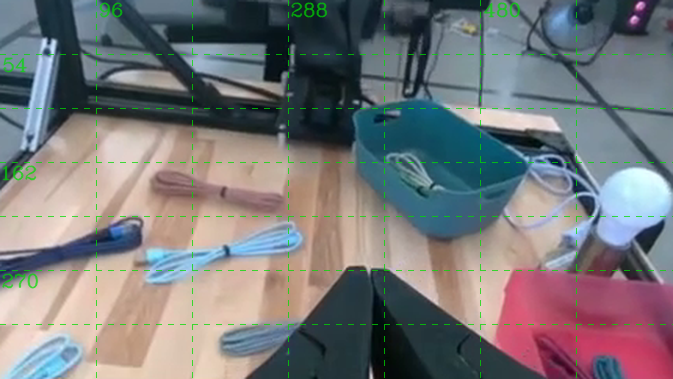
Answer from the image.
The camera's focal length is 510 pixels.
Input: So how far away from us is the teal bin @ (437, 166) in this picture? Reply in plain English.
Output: Somewhere near 70.8 centimeters.
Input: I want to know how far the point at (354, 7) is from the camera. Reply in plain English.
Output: The camera is 44.6 centimeters from the point at (354, 7).
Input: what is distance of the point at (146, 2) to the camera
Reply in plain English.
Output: About 95.1 centimeters from the camera.
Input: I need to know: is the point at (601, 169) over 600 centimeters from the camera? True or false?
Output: false
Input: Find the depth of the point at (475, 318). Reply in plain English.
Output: Roughly 50.3 centimeters.
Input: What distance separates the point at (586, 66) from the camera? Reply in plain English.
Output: Estimated at 389.3 centimeters.
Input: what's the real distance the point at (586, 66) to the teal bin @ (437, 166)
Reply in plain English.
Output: It's about 373.5 centimeters.
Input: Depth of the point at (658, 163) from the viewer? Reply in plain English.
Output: Maybe 278.2 centimeters.
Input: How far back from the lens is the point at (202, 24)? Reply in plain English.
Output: It's about 92.8 centimeters away.
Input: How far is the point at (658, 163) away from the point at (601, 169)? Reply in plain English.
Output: Close to 38.5 centimeters.
